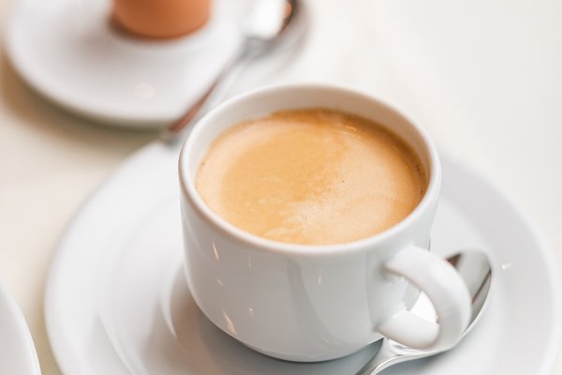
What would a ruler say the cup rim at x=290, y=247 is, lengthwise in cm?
7.9
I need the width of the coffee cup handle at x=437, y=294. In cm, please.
2.9
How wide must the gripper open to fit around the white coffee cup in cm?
8.5
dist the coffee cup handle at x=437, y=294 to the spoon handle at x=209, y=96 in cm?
19.2
